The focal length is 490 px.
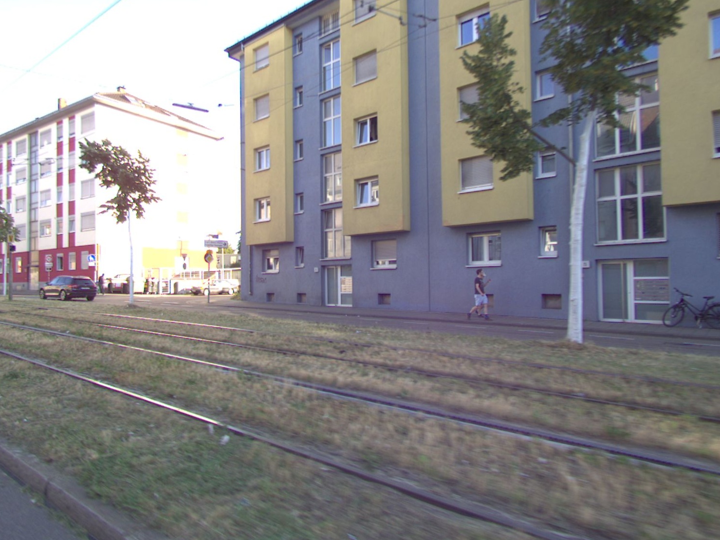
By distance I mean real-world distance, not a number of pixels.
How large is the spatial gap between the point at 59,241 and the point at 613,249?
43706 mm

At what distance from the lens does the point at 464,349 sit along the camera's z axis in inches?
358

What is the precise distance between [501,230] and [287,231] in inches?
442

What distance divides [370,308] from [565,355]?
546 inches

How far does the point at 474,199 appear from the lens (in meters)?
18.8

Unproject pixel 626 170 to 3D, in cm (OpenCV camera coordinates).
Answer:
(859, -316, 1645)

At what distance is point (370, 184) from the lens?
22081 millimetres

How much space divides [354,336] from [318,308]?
44.5ft

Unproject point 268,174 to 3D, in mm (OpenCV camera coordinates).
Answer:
(-4994, -5075, 26100)

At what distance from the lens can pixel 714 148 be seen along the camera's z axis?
567 inches

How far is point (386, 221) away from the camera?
2124cm

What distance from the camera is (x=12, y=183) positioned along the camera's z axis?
47.2 metres

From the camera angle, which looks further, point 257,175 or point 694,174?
point 257,175

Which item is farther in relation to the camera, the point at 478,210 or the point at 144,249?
the point at 144,249

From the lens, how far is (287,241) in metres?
25.3

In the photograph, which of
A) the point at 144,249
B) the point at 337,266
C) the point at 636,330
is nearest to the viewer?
the point at 636,330

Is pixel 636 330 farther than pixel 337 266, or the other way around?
pixel 337 266

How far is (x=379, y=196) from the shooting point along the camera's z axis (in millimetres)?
22093

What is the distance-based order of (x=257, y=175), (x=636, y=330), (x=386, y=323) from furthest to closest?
(x=257, y=175) → (x=386, y=323) → (x=636, y=330)

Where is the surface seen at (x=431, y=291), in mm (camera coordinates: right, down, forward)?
(2922, 866, 20562)

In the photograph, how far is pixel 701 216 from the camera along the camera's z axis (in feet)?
49.5

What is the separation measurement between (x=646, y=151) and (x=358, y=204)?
11.2 m

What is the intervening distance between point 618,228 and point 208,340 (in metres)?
13.7
